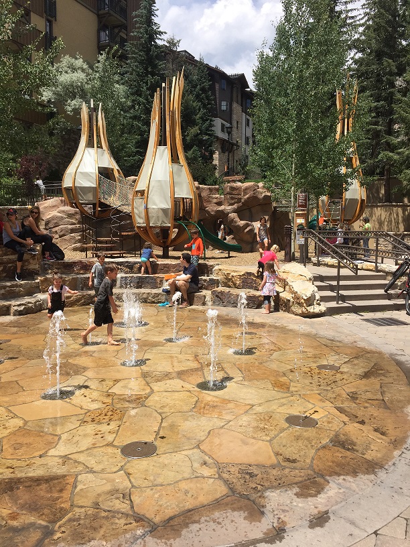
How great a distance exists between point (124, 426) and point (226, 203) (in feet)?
69.1

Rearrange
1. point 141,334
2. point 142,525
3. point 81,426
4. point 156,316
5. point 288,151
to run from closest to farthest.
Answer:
point 142,525 < point 81,426 < point 141,334 < point 156,316 < point 288,151

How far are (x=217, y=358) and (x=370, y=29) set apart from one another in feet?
105

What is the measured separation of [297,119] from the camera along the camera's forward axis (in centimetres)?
1602

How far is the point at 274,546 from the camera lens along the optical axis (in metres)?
2.58

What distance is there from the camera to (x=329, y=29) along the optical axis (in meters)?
18.3

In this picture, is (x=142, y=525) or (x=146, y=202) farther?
(x=146, y=202)

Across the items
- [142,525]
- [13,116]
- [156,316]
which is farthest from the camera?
[13,116]

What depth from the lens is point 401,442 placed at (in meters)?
3.89

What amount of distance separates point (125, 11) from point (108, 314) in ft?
133

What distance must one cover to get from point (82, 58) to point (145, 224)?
91.7 feet

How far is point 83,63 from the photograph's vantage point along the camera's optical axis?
32250mm

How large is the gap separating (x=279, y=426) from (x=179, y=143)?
37.1ft

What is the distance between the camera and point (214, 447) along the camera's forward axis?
12.4 ft

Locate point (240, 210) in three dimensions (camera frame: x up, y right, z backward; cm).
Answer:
(356, 198, -2455)

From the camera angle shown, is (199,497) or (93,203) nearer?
(199,497)

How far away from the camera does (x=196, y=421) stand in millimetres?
4293

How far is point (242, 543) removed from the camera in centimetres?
261

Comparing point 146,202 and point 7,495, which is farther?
point 146,202

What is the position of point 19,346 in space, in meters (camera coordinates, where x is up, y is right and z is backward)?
(-1.19, -3.02, -7.12)

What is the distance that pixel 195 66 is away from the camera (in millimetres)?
42781

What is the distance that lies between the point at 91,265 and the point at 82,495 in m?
9.53

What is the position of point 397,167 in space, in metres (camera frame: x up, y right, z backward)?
(6.81, 12.36, -27.97)
